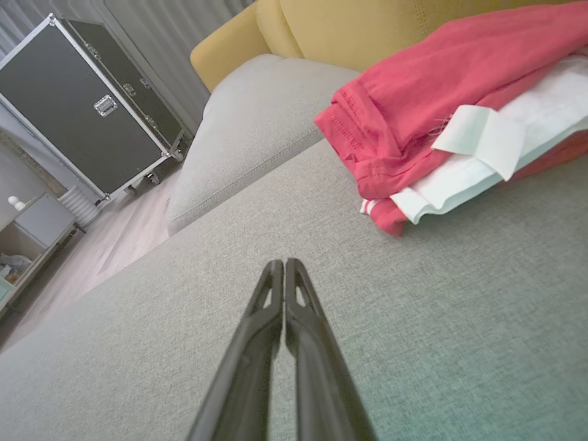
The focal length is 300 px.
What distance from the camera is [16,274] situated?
2.096 m

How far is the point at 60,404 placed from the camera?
236 millimetres

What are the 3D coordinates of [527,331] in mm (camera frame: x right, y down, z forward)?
(99, 47, 126)

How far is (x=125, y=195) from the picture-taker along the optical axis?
3.086 metres

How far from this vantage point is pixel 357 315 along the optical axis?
166mm

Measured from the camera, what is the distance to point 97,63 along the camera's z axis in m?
2.176

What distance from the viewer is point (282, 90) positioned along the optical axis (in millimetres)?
830

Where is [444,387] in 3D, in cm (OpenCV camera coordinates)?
(6.4, 7.1, 12.4)

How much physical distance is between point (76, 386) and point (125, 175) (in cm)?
264.1

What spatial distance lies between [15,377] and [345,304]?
1.405 ft

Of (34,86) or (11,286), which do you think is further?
(34,86)

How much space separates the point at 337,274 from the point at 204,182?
1.653ft

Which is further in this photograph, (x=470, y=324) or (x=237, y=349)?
(x=470, y=324)

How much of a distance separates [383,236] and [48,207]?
315.4 centimetres

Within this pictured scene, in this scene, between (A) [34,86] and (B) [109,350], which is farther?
(A) [34,86]

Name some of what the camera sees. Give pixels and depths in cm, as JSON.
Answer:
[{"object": "black wheeled case", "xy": [79, 105], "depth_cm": 221.5}, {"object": "garment", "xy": [440, 105], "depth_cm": 19.6}]

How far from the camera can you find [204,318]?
224 millimetres

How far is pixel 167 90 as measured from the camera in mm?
3296
